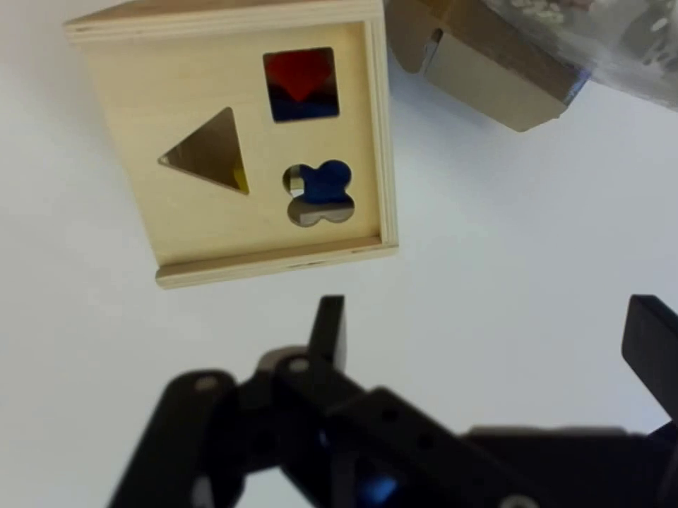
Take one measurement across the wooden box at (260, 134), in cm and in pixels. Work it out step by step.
Actual span ≈ 13.6 cm
Opposite edges: (115, 147), (388, 124)
Apparent span = √((388 - 115)² + (147 - 124)²) = 274 px
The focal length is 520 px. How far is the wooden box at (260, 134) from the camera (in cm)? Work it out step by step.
Depth = focal length × actual span / apparent span = 520 × 13.6 / 274 = 25.8 cm
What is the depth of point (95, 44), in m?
0.222
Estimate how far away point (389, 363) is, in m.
0.538
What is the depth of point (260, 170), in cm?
27.2
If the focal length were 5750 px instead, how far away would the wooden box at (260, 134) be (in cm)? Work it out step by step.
Depth = focal length × actual span / apparent span = 5750 × 13.6 / 274 = 285.4 cm
